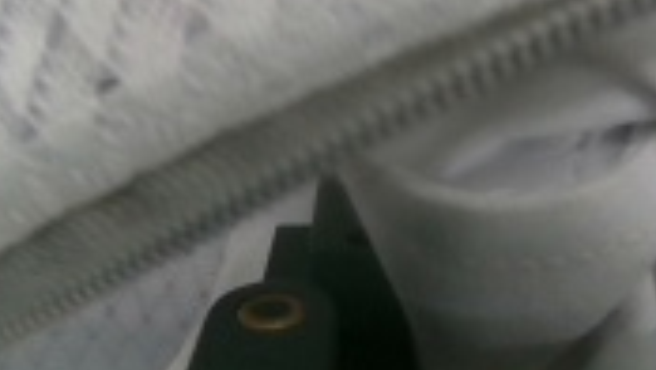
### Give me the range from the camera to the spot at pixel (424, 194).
Approximately 7 cm

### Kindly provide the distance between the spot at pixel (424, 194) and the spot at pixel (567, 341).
Approximately 2 cm

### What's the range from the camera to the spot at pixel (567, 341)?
Approximately 8 cm

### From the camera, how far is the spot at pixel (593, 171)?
Approximately 7 cm

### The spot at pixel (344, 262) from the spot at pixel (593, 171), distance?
Approximately 3 cm

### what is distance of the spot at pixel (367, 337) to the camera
Approximately 9 cm

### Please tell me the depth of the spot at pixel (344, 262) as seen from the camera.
Approximately 9 cm

